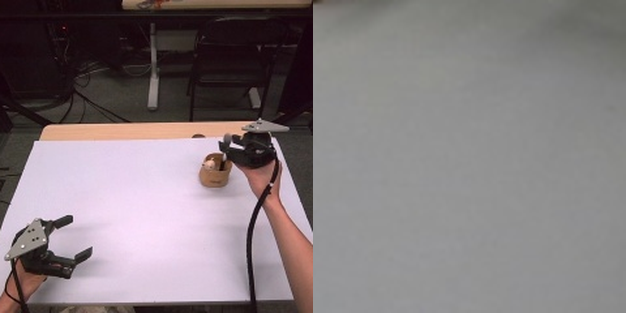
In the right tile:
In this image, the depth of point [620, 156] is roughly 0.337 m.
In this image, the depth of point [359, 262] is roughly 0.246 m.
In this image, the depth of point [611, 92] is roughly 0.389 m.
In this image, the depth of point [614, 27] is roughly 0.466 m.
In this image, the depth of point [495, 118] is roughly 0.349 m.
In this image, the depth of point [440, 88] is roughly 0.367 m.
